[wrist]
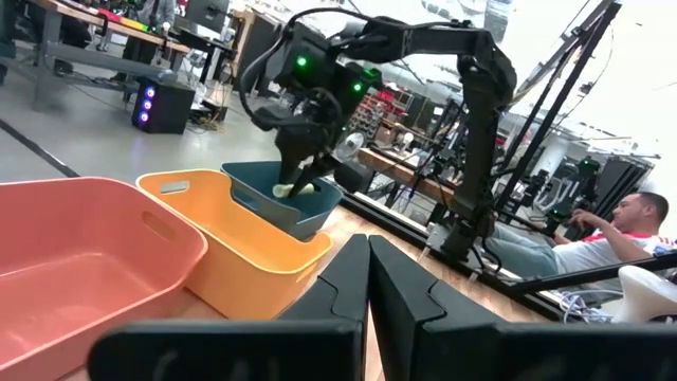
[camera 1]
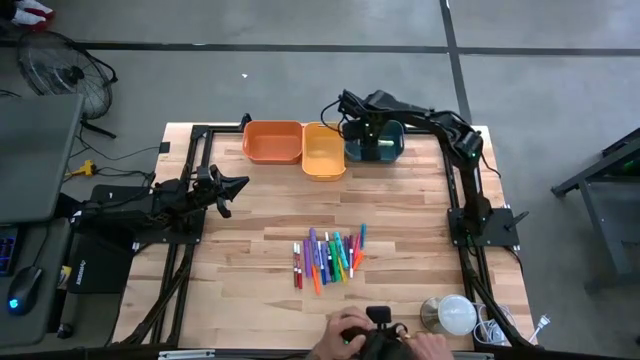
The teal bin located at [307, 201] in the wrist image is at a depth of 64.1 centimetres.
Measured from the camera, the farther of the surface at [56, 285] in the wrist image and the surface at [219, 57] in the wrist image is the surface at [219, 57] in the wrist image.
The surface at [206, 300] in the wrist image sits 33.7 centimetres from the camera.
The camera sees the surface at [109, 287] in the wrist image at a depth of 30.8 centimetres.
